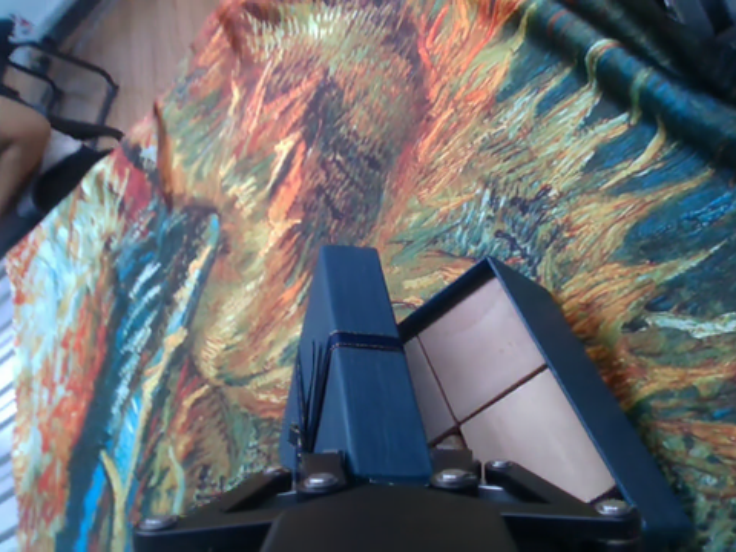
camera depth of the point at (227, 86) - 26.2 inches
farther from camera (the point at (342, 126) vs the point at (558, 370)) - The point at (342, 126)
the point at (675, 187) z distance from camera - 14.7 inches
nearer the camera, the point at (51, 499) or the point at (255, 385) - The point at (255, 385)
